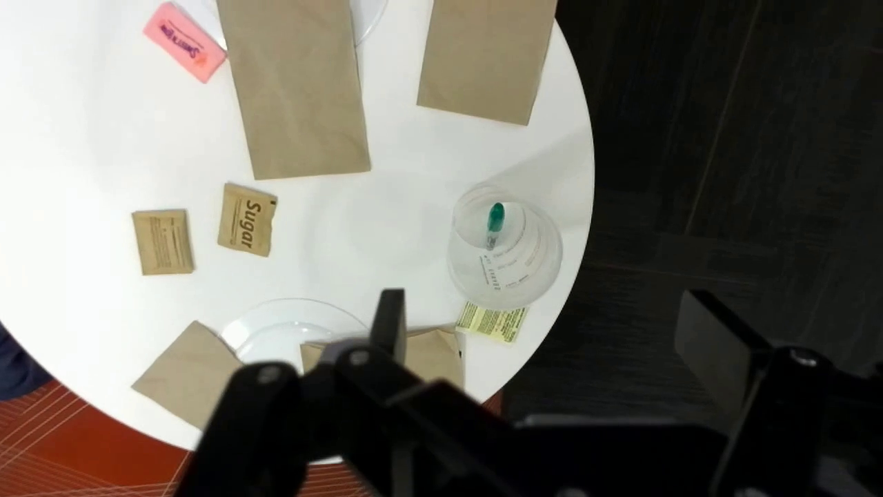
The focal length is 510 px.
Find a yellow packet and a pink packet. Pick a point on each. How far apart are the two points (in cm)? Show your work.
Yellow packet: at (492, 322), depth ≈ 53.1 cm
Pink packet: at (185, 41), depth ≈ 42.5 cm
Offset in the image plane ≈ 36.6 cm
Depth offset = 53.1 - 42.5 = 10.6 cm
Total distance = √(offset in the image plane² + depth offset²) = √(36.6² + 10.6²) = 38.1 cm
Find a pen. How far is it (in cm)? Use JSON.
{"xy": [494, 217], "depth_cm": 38.5}
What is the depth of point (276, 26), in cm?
42.1
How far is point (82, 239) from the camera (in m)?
0.476
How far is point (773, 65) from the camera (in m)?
1.189
